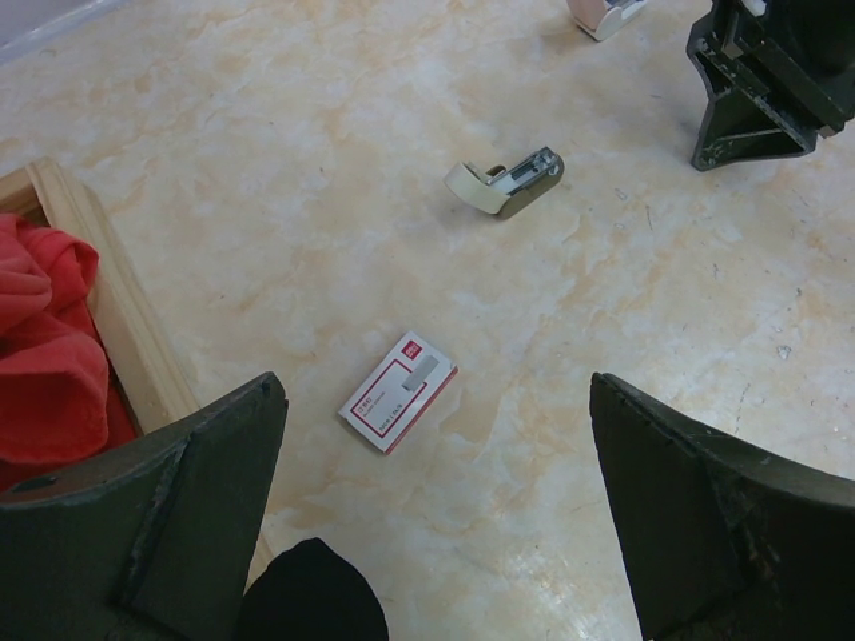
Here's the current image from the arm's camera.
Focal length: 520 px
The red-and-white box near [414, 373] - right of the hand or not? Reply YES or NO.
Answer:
NO
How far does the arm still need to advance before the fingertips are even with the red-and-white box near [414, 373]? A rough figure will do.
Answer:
4 in
